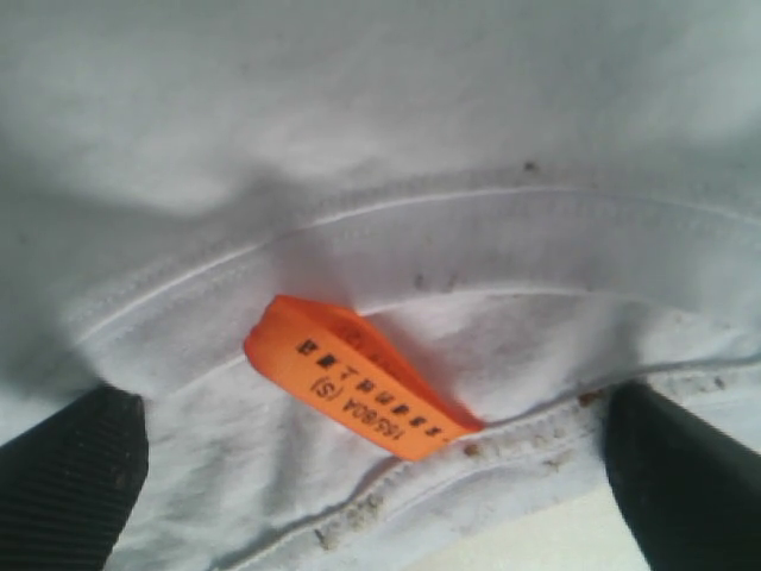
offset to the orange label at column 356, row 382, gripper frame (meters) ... 0.003 to the left, 0.016 up, 0.012 back
